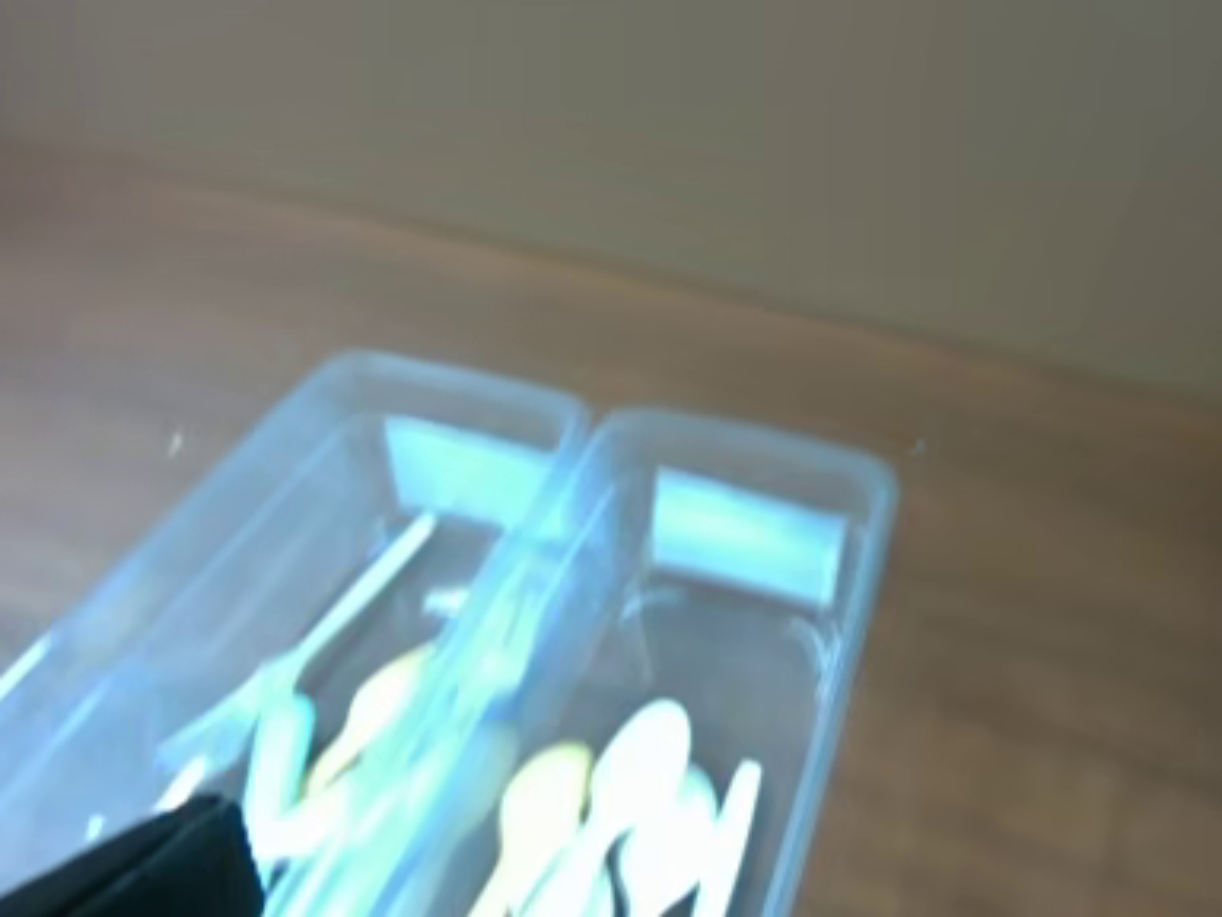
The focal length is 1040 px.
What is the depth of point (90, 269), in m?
0.688
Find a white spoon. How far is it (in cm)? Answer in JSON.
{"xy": [669, 842], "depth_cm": 40.1}
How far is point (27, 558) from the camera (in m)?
0.500
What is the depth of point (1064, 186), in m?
0.580
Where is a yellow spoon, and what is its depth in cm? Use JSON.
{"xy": [386, 689], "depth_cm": 45.2}
